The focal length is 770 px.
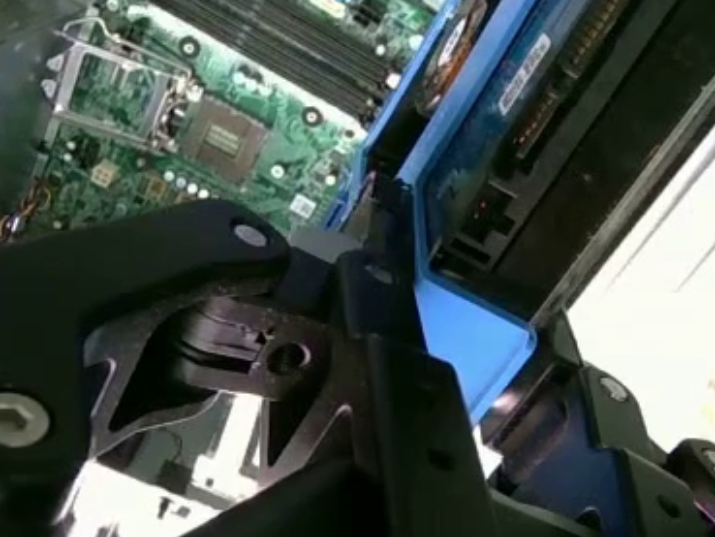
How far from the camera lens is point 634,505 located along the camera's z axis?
3.51 inches

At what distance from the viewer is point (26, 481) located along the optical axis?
63 millimetres

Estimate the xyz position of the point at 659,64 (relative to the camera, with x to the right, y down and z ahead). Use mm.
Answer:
(49, -33, 122)

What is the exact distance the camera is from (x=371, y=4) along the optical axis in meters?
0.41

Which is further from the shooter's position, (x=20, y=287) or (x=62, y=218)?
(x=62, y=218)

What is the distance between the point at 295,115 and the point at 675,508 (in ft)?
1.24

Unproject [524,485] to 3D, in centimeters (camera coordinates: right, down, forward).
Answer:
(2.7, 3.5, 12.1)

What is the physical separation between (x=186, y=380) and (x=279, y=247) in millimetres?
23

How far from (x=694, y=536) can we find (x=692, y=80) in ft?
0.24

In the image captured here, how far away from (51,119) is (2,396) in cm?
42.2

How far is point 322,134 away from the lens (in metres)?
0.45

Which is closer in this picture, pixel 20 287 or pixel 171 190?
pixel 20 287

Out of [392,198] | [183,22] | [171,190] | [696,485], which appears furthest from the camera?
[171,190]

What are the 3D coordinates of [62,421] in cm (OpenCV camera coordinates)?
(-2.6, 1.4, 6.9)

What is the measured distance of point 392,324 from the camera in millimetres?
105

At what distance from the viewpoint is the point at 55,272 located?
8.6 cm

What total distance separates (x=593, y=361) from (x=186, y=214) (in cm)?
45.4

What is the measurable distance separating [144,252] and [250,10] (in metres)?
0.34

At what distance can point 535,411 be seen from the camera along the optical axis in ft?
0.43

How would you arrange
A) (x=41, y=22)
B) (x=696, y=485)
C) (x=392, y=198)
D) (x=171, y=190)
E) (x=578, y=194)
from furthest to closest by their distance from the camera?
(x=171, y=190) > (x=41, y=22) > (x=392, y=198) > (x=578, y=194) > (x=696, y=485)

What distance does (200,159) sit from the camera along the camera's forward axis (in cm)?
45.6

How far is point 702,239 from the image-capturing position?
0.47 m

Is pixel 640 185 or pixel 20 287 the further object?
pixel 640 185
